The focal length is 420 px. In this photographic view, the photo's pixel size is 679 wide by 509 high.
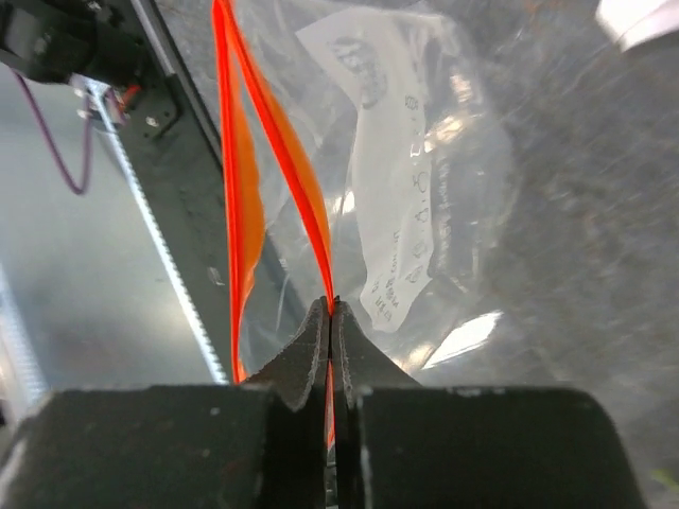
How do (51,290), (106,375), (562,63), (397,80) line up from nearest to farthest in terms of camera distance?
(562,63)
(397,80)
(106,375)
(51,290)

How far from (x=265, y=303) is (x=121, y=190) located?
10.08 inches

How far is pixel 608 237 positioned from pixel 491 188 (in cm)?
9.0

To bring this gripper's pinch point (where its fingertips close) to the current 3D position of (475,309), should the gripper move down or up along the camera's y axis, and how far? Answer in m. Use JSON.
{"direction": "down", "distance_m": 0.024}

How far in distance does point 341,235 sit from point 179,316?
235mm

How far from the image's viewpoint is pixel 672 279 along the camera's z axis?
0.932ft

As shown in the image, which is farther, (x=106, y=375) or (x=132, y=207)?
(x=106, y=375)

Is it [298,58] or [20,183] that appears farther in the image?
[20,183]

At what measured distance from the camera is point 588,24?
29.5 cm

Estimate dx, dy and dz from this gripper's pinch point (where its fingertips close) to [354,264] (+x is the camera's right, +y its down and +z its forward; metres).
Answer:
(0.018, -0.012, 0.239)

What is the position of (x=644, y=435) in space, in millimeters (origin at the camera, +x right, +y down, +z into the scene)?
(222, 130, 297)

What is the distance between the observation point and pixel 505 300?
333mm

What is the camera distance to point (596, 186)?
0.30 meters

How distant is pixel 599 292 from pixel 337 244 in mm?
216

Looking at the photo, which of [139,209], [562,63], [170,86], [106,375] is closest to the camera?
[562,63]

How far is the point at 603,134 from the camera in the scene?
296 millimetres

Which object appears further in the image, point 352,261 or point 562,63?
point 352,261

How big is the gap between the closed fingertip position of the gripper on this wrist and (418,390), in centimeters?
11.6

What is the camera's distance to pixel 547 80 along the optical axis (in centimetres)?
30.9

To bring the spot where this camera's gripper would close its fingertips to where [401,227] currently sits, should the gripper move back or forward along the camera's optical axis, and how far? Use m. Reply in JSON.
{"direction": "forward", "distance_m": 0.217}

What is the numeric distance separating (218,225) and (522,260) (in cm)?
30.9

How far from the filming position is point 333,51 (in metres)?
0.38

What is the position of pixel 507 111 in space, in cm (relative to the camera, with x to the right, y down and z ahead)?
(13.3, -11.2, 32.2)

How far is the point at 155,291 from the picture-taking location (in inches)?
20.04

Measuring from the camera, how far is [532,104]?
0.32 meters

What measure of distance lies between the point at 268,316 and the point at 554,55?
341mm

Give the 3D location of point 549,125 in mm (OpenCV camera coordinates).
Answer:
(160, -98, 310)
